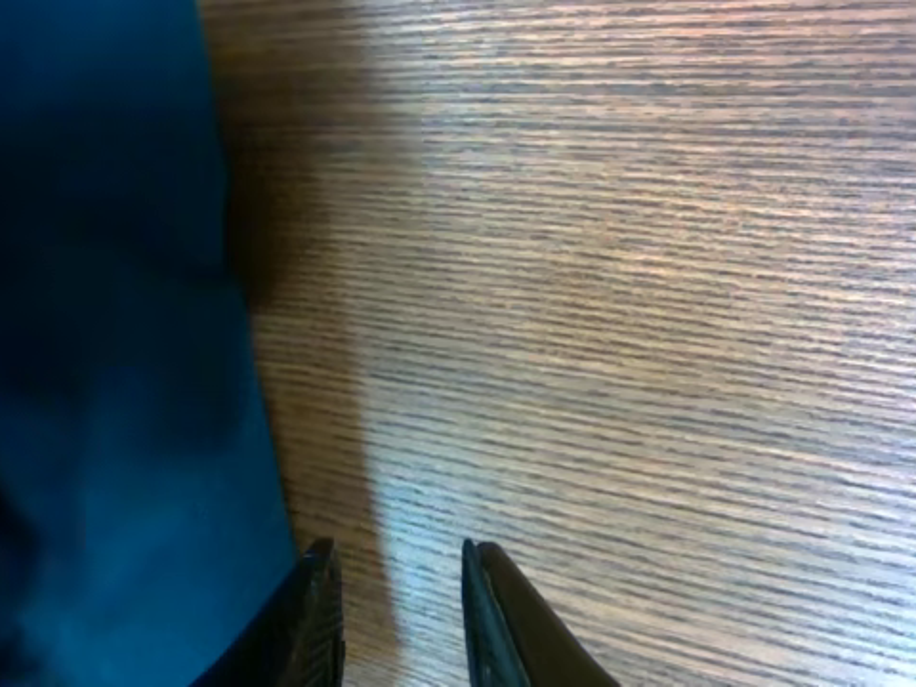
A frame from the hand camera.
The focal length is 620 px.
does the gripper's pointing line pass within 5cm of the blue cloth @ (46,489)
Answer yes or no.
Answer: No.
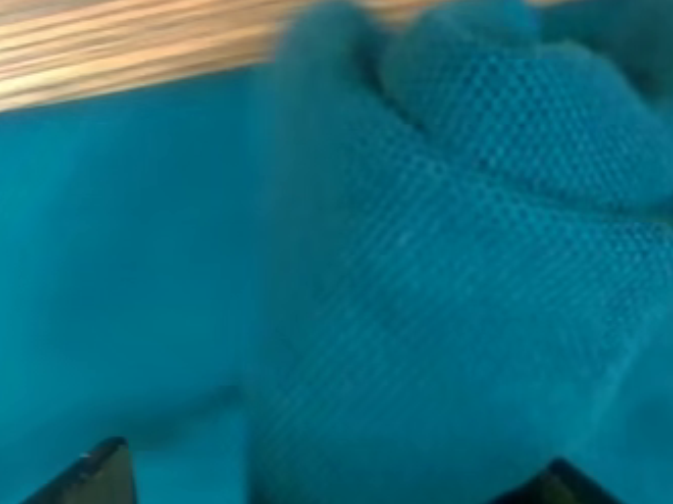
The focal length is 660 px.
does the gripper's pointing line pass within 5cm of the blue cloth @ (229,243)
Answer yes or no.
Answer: Yes.
